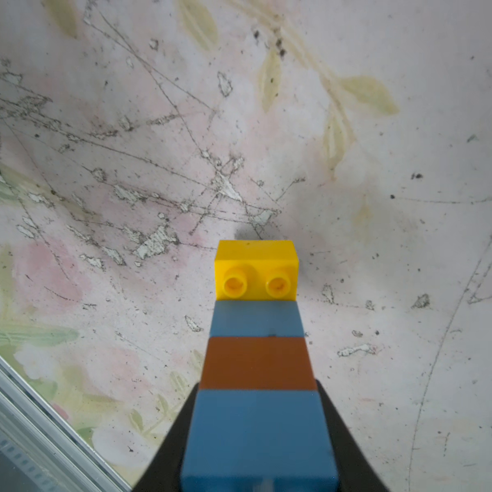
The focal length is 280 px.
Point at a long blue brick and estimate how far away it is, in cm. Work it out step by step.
Pixel: (257, 434)
Opposite edges: (187, 440), (329, 440)
Span in the image = 329 − 187 = 142 px
Real span ≈ 3.3 cm
Distance from the camera = focal length × real span / span in the image = 280 × 3.3 / 142 = 6.5 cm
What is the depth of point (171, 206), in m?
0.170
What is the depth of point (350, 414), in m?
0.194
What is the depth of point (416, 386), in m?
0.174
